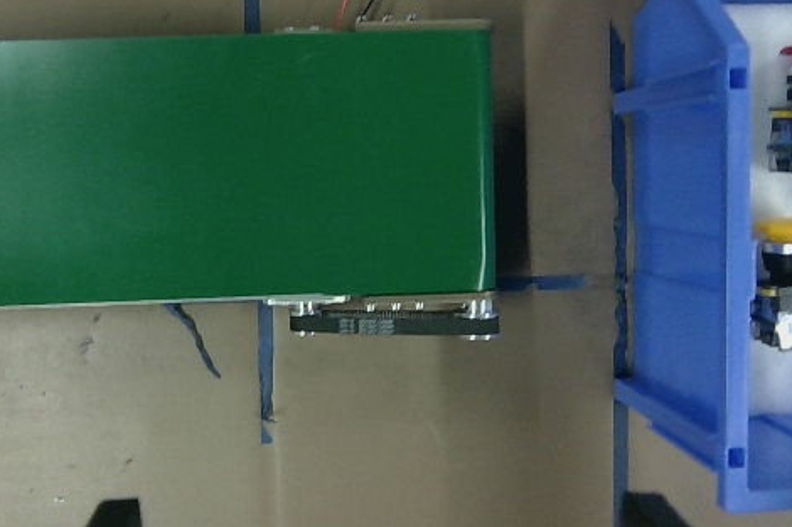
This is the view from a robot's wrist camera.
Question: Shift needed to aim at the yellow-capped button, excluding any forward motion?
Answer: Adjust 26.0 centimeters to the right and 2.5 centimeters up.

Question: How much reach is still needed along the approach axis to get level with the yellow-capped button?
Answer: That'd be 30.7 centimeters.

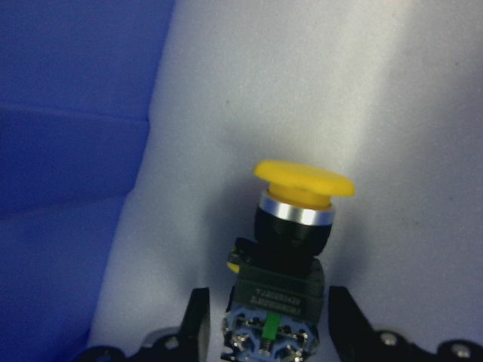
Question: Shift needed to aim at the yellow-capped button, excluding any forward motion?
Answer: Adjust 0.8 centimeters to the right and 6.0 centimeters up.

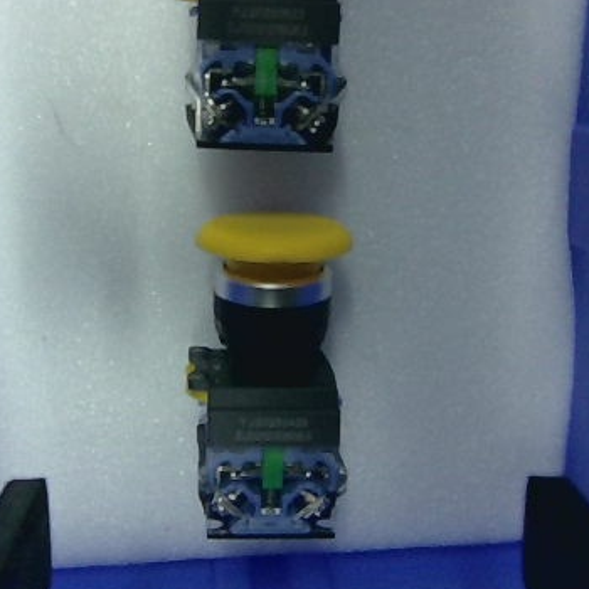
Question: Shift needed to aim at the yellow-capped button at x=241, y=236, excluding any forward motion?
Answer: Adjust 1.1 centimeters to the left and 4.8 centimeters up.

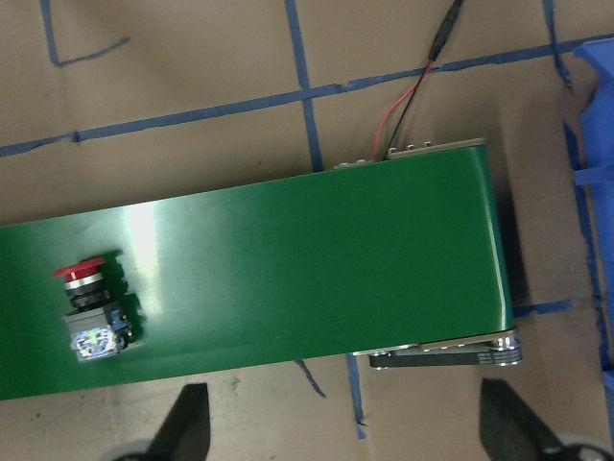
Question: Shift needed to aim at the red-capped button, excluding any forward motion?
Answer: Adjust 19.5 centimeters to the left and 0.4 centimeters up.

